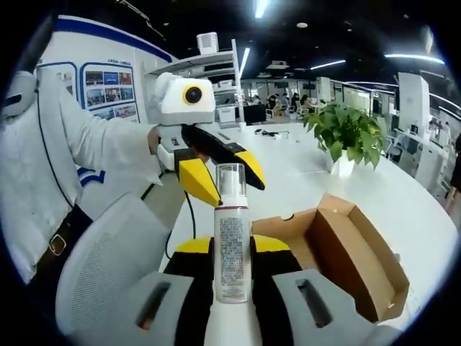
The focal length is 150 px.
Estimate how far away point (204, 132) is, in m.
0.189
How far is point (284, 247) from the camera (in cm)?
8.4
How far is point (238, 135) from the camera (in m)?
1.319
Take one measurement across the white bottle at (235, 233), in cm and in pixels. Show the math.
True size ≈ 2.7 cm
Opposite edges: (214, 234), (249, 233)
Size in the image = √((249 - 214)² + (234 - 233)²) = 35 px
